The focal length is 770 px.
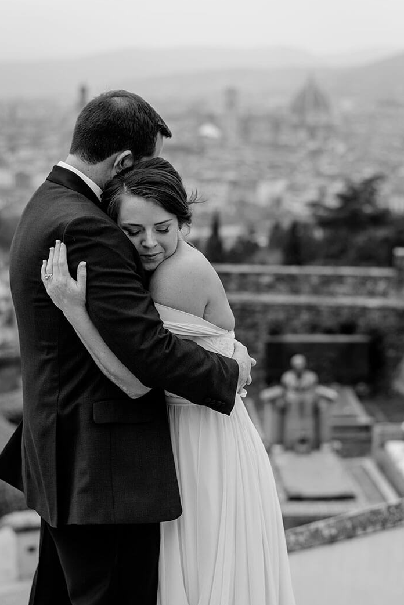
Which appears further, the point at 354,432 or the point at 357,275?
the point at 357,275

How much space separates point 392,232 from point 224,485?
21.7 metres

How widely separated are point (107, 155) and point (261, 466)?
956 mm

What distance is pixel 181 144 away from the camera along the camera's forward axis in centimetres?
5984

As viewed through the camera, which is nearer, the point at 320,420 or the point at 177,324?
the point at 177,324

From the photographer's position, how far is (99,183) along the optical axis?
201 cm

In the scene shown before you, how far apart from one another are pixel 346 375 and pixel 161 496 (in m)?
12.9

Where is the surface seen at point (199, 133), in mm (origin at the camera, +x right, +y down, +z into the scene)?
(-170, -14168, 64051)

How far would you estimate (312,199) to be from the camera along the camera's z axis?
39.5m

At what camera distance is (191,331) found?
1996mm

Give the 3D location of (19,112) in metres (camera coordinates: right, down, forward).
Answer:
(-18.04, -18.76, 75.63)

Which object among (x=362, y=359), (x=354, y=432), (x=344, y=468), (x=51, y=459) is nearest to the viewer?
(x=51, y=459)

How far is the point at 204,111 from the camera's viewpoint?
248ft

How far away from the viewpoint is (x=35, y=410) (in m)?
2.00

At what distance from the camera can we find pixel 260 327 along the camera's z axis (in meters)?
14.7

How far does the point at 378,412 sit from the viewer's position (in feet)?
43.5

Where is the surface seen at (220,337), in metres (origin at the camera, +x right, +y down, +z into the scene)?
(0.05, 0.09, 2.08)

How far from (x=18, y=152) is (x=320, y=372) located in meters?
50.6

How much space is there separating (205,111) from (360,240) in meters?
56.8

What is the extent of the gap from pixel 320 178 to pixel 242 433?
52.3 metres

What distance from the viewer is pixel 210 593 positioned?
6.79 feet

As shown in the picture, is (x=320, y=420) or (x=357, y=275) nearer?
(x=320, y=420)

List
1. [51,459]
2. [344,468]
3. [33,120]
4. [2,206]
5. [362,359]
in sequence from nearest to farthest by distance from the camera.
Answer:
[51,459] < [344,468] < [362,359] < [2,206] < [33,120]
